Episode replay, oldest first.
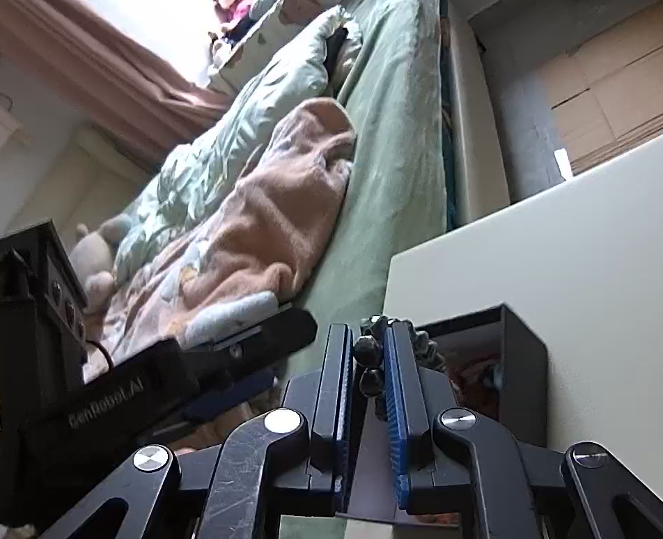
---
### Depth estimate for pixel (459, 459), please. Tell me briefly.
7.2 cm, roughly.

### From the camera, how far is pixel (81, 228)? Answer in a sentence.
Pixel (81, 228) sits about 160.4 cm away.

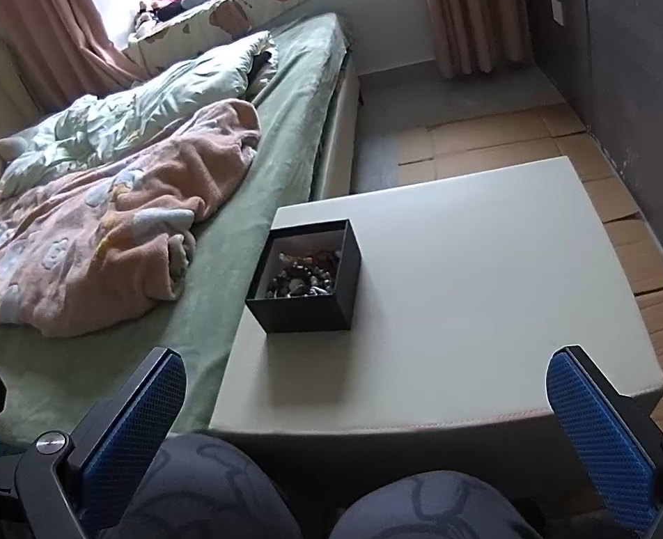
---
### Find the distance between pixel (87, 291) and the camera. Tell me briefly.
Roughly 55.5 cm.

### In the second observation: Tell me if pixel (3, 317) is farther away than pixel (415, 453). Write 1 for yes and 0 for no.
1

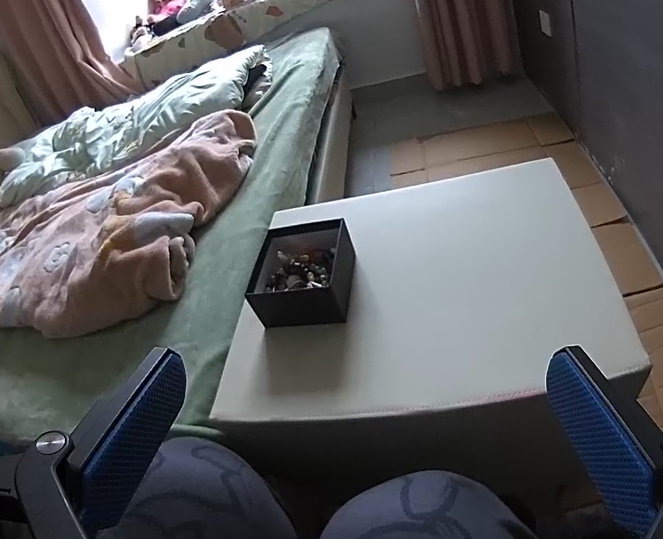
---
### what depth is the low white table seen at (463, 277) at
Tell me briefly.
Somewhere near 46.1 cm.

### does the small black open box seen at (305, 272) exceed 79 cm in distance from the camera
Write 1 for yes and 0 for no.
0

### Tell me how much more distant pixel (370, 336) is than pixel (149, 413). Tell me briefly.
By about 35.6 cm.

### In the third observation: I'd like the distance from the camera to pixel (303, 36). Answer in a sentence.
The depth is 158.6 cm.

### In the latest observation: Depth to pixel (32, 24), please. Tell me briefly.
Roughly 158.8 cm.

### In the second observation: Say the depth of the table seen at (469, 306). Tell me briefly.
Depth: 41.8 cm.

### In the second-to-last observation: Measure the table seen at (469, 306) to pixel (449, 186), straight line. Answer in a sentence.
They're about 20.7 cm apart.

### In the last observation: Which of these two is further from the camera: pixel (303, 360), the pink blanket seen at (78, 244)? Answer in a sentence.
The pink blanket seen at (78, 244) is further away.

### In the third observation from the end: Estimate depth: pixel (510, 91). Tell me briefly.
Depth: 114.0 cm.

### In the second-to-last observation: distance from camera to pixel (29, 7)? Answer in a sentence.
It's roughly 151.0 cm from the lens.

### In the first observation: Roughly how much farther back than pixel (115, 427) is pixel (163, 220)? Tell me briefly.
Estimated 106.8 cm.

